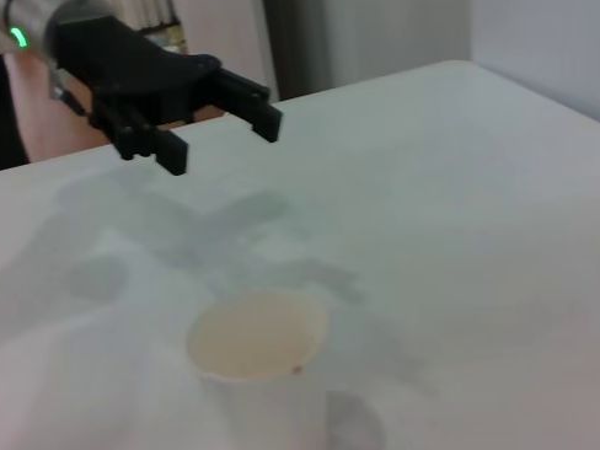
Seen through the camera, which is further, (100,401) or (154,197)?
(154,197)

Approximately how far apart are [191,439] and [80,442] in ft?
0.216

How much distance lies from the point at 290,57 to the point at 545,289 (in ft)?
5.579

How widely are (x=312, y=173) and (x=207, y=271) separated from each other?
17.9cm

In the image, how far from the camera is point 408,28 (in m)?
1.411

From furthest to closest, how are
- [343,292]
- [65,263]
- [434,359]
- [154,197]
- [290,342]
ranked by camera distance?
[154,197]
[65,263]
[343,292]
[434,359]
[290,342]

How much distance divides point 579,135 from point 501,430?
0.407 m

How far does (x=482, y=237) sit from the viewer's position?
22.97 inches

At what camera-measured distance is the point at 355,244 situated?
0.597 m

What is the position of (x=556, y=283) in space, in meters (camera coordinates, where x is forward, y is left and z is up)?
(0.521, -0.178, -0.040)

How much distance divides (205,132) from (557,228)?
1.364 ft

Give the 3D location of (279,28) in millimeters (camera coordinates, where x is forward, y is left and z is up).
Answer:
(2143, 58, 566)

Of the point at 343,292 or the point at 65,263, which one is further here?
the point at 65,263

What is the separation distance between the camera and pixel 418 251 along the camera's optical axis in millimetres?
577

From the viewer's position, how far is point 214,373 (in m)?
0.377

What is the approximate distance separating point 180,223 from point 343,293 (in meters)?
0.190

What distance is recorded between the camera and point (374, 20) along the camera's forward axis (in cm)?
155.1

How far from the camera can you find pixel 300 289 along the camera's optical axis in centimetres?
54.9

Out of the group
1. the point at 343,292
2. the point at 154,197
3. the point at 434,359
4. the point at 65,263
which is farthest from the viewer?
the point at 154,197

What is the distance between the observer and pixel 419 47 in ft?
4.565

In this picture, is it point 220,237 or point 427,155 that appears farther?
point 427,155

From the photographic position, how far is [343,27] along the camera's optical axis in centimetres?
171.3

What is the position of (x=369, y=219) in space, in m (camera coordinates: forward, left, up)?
(0.628, -0.059, 0.005)
